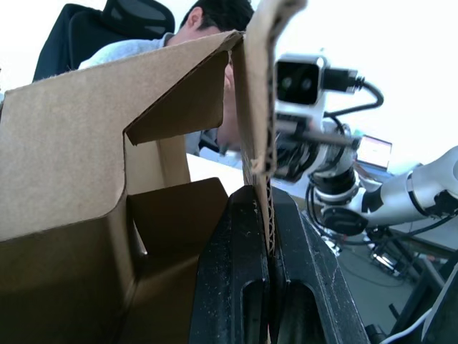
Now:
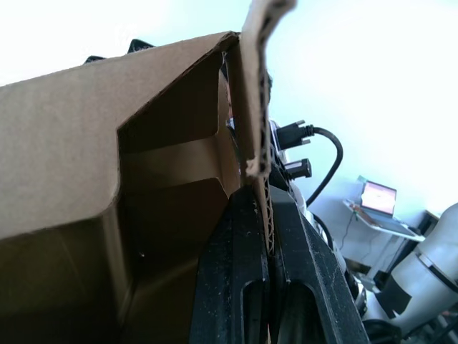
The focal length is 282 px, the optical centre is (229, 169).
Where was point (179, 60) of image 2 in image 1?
moved
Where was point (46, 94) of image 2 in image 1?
moved
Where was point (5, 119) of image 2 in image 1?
moved
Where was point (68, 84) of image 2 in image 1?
moved
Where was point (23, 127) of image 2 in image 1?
moved
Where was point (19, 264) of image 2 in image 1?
on the gripper
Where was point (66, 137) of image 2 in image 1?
moved
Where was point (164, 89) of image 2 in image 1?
on the gripper
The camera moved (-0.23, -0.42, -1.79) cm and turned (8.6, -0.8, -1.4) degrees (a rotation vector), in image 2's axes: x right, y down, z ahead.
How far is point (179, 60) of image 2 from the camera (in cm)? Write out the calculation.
Same point in image 1: it moved, so can't triangulate
Estimated depth ~ 6.6 cm
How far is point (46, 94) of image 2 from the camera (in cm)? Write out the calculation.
Same point in image 1: it moved, so can't triangulate
Estimated depth ~ 6.3 cm
